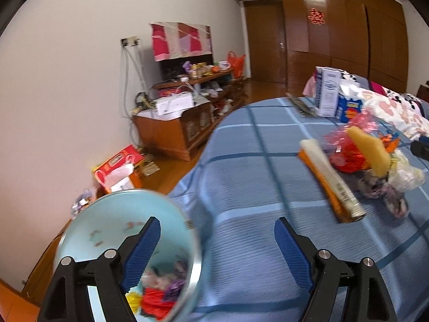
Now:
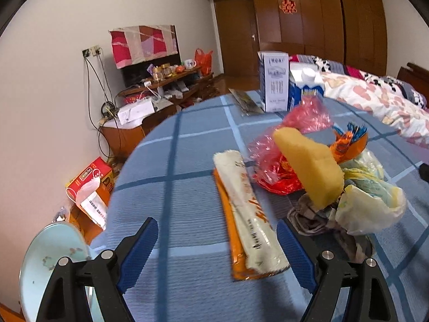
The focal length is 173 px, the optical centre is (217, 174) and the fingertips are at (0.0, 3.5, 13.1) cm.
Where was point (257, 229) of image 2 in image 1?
[345, 190]
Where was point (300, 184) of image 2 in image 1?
[363, 165]
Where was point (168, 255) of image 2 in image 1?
[290, 207]
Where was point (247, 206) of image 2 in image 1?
[335, 176]
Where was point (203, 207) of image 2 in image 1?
[300, 176]
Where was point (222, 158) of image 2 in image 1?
[309, 143]
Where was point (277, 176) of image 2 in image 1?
[344, 160]
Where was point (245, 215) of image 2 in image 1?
[333, 181]
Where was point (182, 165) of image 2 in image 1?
[270, 146]
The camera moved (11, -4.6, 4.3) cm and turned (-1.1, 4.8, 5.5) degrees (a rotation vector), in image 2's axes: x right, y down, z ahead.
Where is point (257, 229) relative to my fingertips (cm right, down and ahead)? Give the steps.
Same point in image 1: (345, 190)
Lens distortion: too large to triangulate
Estimated depth ≈ 14.1 cm
Right of the camera ≈ 3.5 cm
Down from the camera ≈ 4.8 cm
Offset = (right, down, depth) - fingertips = (3.5, 4.8, 14.1) - (0.0, 3.5, 13.1) = (3.5, 1.3, 1.0) cm
Between the fingers? maybe
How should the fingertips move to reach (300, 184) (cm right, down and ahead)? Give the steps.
Same point in image 1: (363, 165)
Lens distortion: too large to triangulate
Estimated depth ≈ 16.6 cm
Right of the camera ≈ 8.7 cm
Down from the camera ≈ 1.1 cm
Offset = (right, down, depth) - fingertips = (8.7, 1.1, 16.6) - (0.0, 3.5, 13.1) = (8.7, -2.4, 3.5) cm
Between the fingers? no
